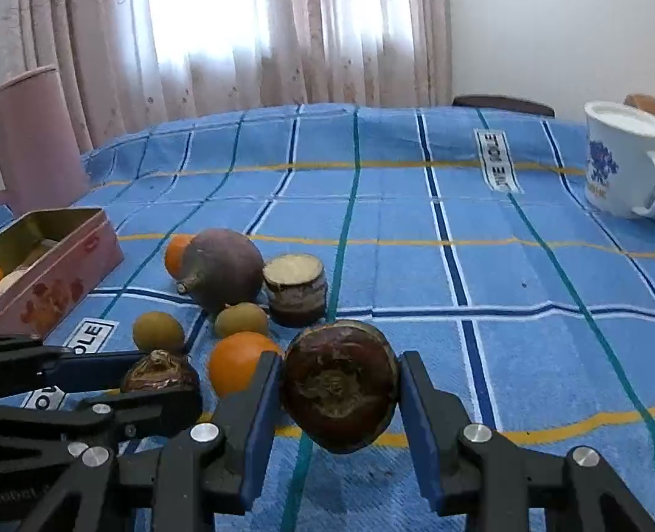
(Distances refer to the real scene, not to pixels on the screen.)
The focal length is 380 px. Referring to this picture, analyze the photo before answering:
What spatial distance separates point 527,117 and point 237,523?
0.47 metres

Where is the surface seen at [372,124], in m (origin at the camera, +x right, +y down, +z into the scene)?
(0.051, -0.162, 0.405)

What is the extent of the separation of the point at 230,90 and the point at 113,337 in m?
1.25

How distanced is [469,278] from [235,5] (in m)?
1.39

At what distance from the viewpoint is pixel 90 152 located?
53.5 cm

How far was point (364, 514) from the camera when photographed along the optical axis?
0.11 m

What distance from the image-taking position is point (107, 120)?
94.6 centimetres

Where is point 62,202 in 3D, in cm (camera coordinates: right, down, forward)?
(-38.5, -9.2, 43.6)

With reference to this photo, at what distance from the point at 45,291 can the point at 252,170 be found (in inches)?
10.91

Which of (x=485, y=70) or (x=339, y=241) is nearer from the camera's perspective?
(x=339, y=241)

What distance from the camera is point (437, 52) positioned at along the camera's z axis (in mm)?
1999

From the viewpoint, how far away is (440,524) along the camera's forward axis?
4.03 inches

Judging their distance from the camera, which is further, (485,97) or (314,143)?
(485,97)

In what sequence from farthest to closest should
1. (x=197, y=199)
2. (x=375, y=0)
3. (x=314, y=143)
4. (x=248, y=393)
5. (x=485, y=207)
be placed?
(x=375, y=0)
(x=314, y=143)
(x=197, y=199)
(x=485, y=207)
(x=248, y=393)

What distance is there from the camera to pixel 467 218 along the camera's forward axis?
29.0 cm

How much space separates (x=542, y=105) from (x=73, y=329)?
2278mm

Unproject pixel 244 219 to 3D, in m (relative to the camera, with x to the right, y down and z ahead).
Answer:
(-0.072, -0.040, 0.319)

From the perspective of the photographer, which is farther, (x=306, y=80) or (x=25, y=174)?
(x=306, y=80)

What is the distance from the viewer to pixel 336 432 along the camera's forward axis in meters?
0.10

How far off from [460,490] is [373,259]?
194mm

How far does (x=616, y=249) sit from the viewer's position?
0.23m

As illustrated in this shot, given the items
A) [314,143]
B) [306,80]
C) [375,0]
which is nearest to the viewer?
[314,143]

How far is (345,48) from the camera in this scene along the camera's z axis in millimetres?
1530
